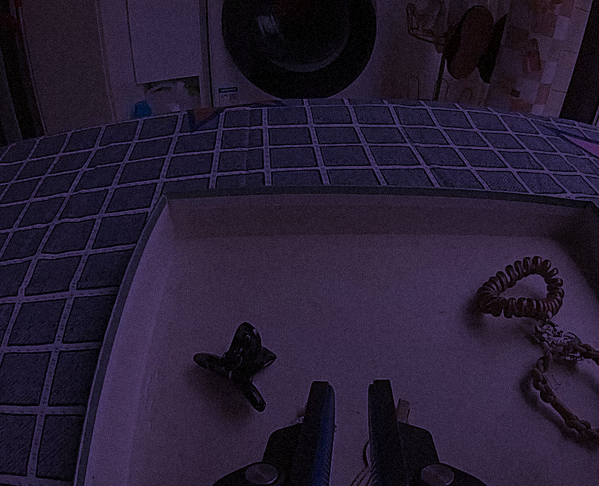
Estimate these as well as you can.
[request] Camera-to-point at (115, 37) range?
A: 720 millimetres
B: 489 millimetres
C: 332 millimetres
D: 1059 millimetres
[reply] D
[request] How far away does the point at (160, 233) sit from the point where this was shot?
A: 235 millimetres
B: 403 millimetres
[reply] A
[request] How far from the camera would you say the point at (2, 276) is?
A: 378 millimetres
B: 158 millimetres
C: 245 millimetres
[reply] C
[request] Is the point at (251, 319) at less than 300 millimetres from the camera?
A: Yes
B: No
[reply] A
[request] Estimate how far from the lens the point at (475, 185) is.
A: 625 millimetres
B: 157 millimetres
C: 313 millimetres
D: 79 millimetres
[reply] C
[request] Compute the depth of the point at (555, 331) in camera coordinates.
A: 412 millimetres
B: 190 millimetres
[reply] B
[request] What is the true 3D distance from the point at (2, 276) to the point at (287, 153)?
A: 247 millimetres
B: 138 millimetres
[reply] A
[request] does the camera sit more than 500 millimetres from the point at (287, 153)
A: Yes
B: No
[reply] B
